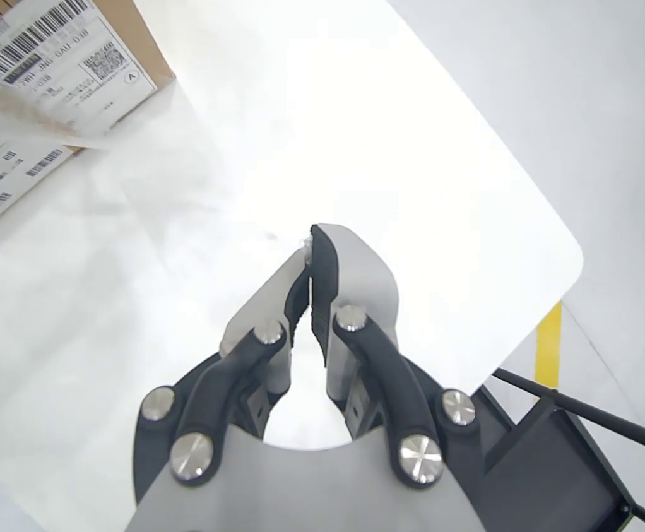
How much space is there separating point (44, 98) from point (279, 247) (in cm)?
19.1

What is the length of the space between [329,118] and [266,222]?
114mm

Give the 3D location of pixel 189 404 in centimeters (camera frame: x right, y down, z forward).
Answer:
(-3.1, 3.2, 6.8)

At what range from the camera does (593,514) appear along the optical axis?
598 mm

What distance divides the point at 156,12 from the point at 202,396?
1.094 feet

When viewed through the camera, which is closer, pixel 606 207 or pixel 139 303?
pixel 139 303

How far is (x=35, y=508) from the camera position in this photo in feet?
0.830

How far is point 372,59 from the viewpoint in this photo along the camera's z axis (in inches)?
10.78

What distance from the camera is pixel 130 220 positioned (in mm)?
254

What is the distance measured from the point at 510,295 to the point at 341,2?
335 millimetres

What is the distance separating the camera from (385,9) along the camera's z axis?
0.273 metres

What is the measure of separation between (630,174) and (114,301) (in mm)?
1684

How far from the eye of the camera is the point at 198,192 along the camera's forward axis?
260mm

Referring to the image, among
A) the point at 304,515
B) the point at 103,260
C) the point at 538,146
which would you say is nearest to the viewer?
the point at 304,515

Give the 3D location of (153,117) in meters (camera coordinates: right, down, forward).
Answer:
(-0.150, -0.130, 0.250)

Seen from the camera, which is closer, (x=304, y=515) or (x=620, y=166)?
(x=304, y=515)

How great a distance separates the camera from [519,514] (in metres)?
0.567

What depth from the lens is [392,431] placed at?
0.062m

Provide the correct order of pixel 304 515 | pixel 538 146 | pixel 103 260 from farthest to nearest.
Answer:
pixel 538 146 > pixel 103 260 > pixel 304 515

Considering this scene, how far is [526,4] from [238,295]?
1539 mm

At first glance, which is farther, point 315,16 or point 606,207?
point 606,207

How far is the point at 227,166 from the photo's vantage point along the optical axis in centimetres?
26.2

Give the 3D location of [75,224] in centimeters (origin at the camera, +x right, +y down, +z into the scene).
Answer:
(-21.5, -3.5, 24.6)
